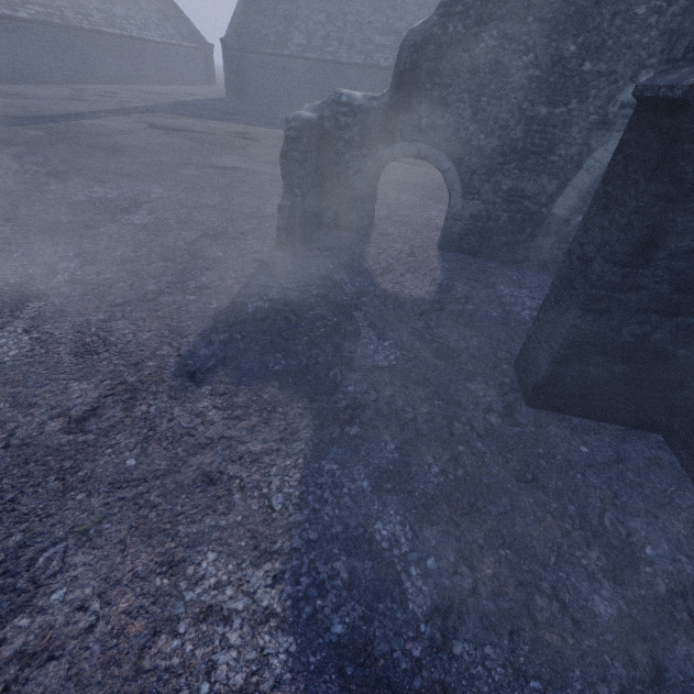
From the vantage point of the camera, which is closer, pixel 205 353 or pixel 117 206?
pixel 205 353

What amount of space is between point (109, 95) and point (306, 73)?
12.5m

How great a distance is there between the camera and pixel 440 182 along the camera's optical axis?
10.1m

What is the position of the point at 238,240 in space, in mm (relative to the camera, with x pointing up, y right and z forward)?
(1630, -1663, 5360)

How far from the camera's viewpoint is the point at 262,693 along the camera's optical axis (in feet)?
5.03

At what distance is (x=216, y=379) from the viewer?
118 inches

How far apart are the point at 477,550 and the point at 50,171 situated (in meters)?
9.84

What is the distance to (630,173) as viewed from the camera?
2.19 m

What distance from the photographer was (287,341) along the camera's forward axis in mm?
3505

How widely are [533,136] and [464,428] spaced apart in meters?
4.23

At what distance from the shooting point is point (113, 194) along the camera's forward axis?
646cm

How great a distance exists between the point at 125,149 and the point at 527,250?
10.4m

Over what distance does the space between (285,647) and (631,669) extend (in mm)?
1689

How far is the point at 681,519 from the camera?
2397 millimetres

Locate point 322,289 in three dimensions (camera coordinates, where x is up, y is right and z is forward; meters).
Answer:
(0.72, -0.30, 4.41)

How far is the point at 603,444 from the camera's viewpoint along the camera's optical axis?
9.36ft

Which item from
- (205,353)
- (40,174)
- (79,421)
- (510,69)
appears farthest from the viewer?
(40,174)

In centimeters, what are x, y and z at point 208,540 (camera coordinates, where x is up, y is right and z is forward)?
(-109, -78, 199)

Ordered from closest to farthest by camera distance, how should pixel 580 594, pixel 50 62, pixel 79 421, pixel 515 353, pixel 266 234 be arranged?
1. pixel 580 594
2. pixel 79 421
3. pixel 515 353
4. pixel 266 234
5. pixel 50 62

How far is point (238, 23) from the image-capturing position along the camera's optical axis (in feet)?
79.7

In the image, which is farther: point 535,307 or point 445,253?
point 445,253

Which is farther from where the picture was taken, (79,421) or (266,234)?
(266,234)

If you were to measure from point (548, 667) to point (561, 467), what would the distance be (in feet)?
4.23
